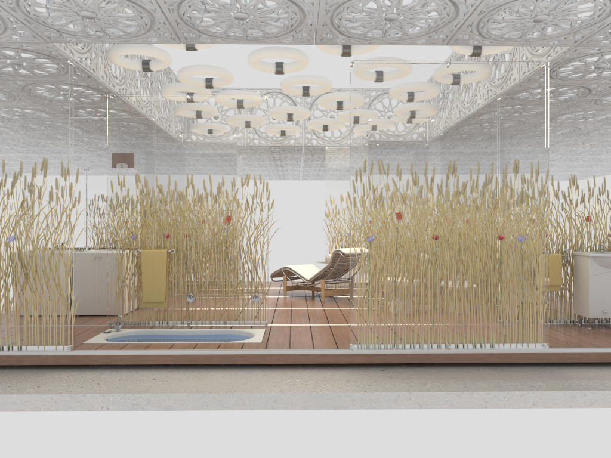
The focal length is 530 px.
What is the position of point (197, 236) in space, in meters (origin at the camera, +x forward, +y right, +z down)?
(5.97, -1.21, 0.08)

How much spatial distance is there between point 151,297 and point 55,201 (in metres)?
1.63

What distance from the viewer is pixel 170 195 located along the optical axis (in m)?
5.96

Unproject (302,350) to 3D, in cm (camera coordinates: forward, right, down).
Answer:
(476, -3, 109)

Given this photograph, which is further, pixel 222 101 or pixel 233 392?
pixel 222 101

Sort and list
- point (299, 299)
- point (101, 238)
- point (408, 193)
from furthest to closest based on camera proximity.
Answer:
1. point (299, 299)
2. point (101, 238)
3. point (408, 193)

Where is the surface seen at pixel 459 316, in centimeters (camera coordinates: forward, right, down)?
(477, 139, 79)

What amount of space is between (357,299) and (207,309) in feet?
6.59

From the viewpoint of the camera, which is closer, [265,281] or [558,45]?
[558,45]

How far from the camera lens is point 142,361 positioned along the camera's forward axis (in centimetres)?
473

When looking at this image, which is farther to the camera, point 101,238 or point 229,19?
point 101,238

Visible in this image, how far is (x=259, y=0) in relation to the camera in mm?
3941

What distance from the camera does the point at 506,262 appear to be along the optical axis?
15.7 feet

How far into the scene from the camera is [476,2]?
3.97m

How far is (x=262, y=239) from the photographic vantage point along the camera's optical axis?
598 centimetres

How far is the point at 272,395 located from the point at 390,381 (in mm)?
993

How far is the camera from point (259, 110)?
235 inches

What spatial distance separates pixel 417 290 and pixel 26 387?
335 centimetres

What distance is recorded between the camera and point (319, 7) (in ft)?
13.3

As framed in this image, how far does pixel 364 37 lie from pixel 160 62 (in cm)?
269

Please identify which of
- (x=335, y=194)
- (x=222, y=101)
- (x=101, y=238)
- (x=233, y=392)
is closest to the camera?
(x=233, y=392)

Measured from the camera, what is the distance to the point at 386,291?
15.6 feet

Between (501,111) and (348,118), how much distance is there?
4845 millimetres
